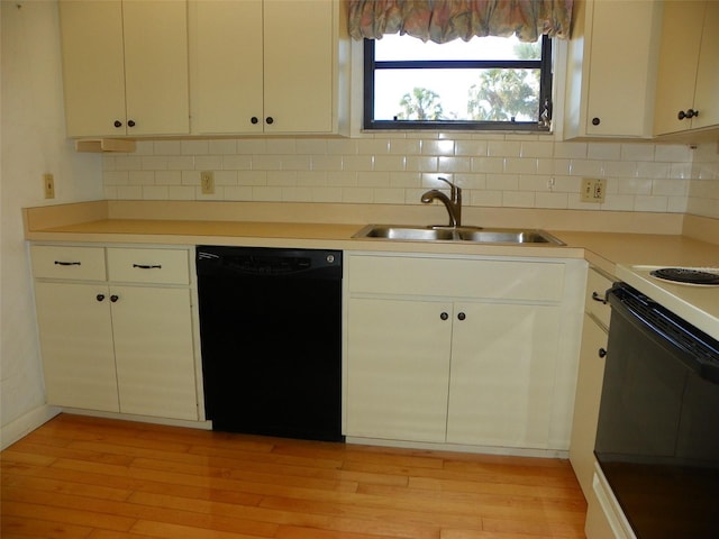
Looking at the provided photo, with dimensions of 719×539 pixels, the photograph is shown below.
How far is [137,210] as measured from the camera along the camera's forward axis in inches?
114

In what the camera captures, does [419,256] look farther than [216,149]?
No

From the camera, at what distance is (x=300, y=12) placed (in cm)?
229

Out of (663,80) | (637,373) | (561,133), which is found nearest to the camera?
(637,373)

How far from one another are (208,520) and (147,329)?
894mm

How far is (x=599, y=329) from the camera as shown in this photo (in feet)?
6.10

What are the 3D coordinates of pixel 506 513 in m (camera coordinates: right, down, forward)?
(0.52, 0.87, 1.89)

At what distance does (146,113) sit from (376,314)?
1441 millimetres

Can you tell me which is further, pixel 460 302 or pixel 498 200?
pixel 498 200

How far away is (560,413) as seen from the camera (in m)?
2.15

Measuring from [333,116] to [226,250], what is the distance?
0.75 meters

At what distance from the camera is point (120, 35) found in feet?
8.02

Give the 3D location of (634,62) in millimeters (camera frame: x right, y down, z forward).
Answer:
(1117, -843, 2164)

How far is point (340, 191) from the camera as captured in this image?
107 inches

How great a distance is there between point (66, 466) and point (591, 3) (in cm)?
284

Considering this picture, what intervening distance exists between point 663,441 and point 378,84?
82.4 inches

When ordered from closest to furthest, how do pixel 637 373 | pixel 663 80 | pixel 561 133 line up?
pixel 637 373 < pixel 663 80 < pixel 561 133

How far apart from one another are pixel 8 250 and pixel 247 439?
132 centimetres

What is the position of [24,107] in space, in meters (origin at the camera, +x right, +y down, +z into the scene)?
(-1.47, -0.71, 2.33)

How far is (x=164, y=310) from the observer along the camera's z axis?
2314 millimetres

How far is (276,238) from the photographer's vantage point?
2.16 m

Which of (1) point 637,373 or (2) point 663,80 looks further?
(2) point 663,80

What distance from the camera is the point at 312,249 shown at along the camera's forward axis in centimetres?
215
